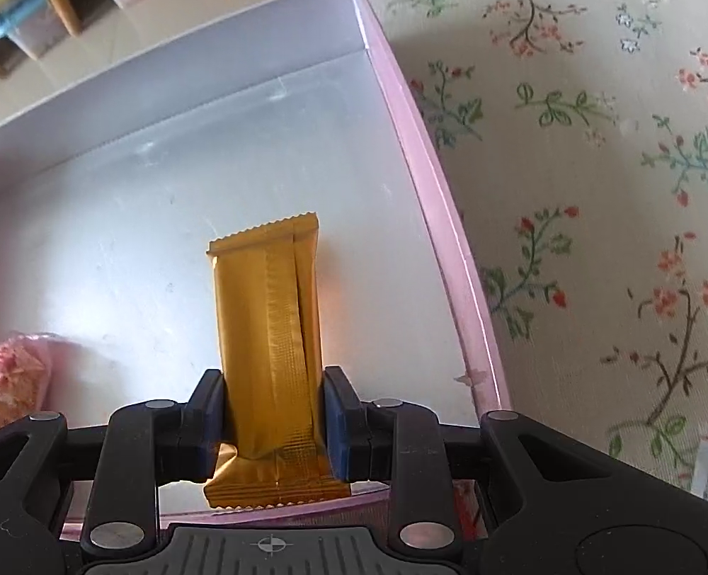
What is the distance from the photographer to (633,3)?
209 mm

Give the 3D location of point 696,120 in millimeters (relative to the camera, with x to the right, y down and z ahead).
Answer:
(147, -65, 180)

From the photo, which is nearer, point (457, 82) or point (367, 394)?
point (367, 394)

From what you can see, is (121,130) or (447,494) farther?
(121,130)

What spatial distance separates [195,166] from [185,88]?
3.9 cm

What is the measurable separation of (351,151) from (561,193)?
3.40 inches

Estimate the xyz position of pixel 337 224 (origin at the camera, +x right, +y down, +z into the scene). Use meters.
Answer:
(-0.006, -0.024, 0.202)

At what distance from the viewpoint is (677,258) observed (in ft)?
0.539

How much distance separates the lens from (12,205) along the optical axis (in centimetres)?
25.0

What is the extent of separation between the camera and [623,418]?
15.1cm

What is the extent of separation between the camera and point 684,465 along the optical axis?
139 millimetres

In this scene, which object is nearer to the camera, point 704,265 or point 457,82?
point 704,265

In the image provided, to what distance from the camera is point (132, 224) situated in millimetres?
225

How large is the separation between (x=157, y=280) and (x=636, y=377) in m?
0.187

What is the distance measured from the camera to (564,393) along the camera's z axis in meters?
0.159

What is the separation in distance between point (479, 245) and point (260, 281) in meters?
0.093

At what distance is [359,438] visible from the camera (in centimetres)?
9.7

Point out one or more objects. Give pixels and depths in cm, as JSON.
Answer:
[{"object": "pink pack", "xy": [3, 373], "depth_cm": 17.8}, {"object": "gold wrapped bar", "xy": [270, 331], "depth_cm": 12.0}]
